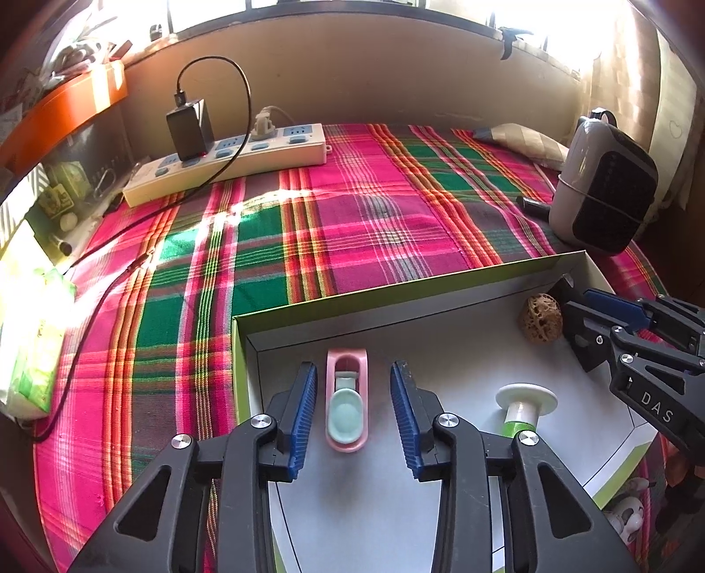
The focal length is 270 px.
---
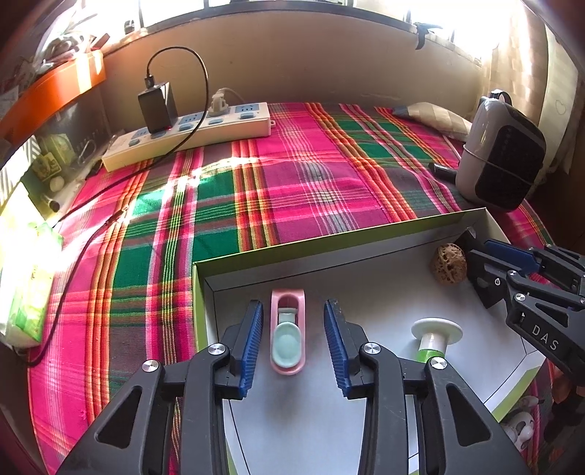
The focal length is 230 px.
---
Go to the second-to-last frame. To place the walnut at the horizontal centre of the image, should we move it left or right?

left

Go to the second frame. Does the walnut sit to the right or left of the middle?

right

